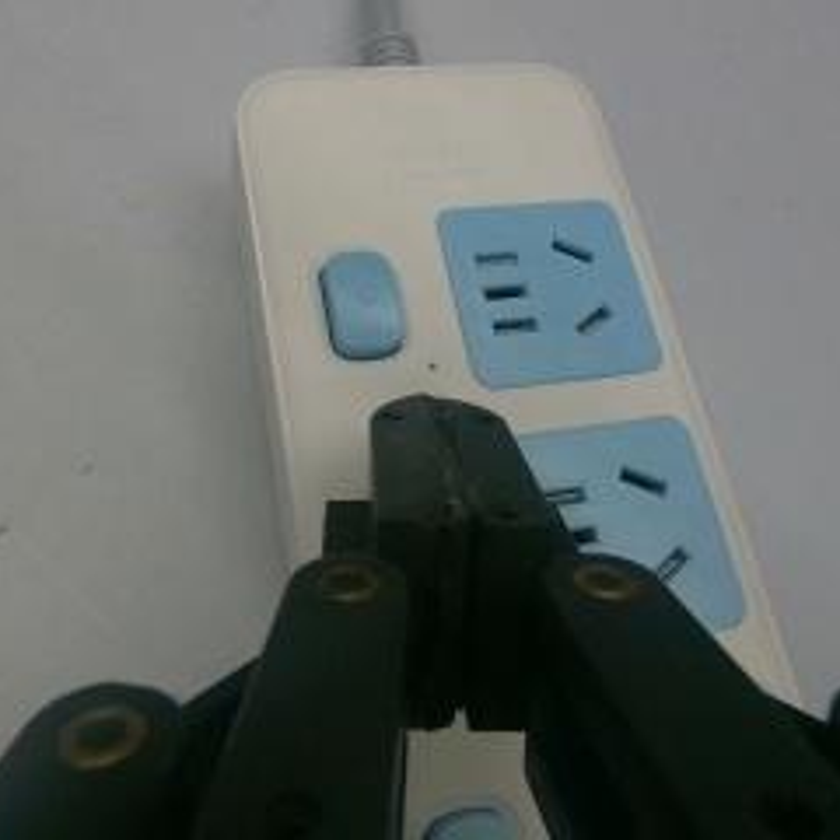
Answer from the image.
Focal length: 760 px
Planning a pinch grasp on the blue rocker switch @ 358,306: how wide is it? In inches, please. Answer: 0.5 inches
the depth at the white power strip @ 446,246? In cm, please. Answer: 13.0 centimeters
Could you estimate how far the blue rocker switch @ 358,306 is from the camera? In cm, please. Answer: 12.2 centimeters
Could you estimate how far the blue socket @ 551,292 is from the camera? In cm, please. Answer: 13.0 centimeters
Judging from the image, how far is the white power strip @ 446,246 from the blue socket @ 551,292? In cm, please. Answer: 1.9 centimeters
